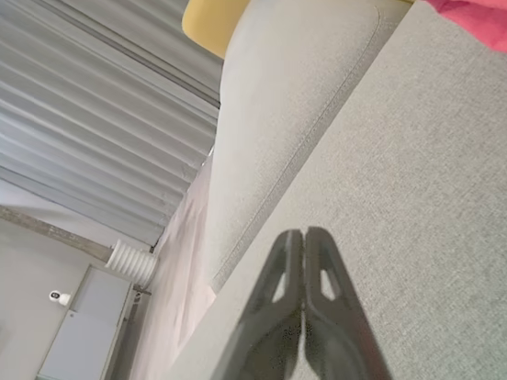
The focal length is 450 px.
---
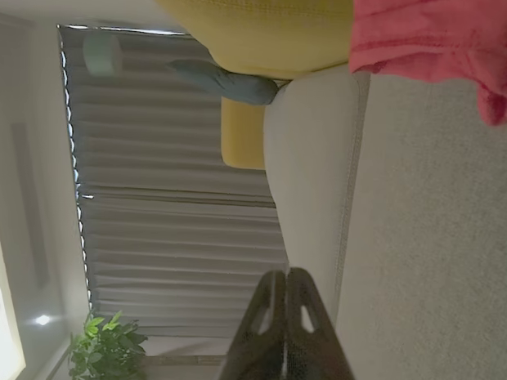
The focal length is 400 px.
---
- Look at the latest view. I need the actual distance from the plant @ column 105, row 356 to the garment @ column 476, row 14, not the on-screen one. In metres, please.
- 3.83m
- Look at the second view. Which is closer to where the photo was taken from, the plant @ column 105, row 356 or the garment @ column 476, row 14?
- the garment
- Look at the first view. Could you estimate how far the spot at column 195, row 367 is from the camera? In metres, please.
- 0.48m
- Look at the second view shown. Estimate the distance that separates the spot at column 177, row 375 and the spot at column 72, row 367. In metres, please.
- 0.92m
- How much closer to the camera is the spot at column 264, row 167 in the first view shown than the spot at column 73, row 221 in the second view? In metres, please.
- 3.33m
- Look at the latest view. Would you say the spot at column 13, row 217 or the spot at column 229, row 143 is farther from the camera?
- the spot at column 13, row 217
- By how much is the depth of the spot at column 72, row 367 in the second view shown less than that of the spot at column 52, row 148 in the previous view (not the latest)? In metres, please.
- 0.65m
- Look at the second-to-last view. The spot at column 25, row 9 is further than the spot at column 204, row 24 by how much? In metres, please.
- 0.79m
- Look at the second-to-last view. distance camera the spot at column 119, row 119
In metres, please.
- 3.99m
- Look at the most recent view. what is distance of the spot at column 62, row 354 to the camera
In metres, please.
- 4.02m
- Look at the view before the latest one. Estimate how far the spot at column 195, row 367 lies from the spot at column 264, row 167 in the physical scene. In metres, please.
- 0.33m
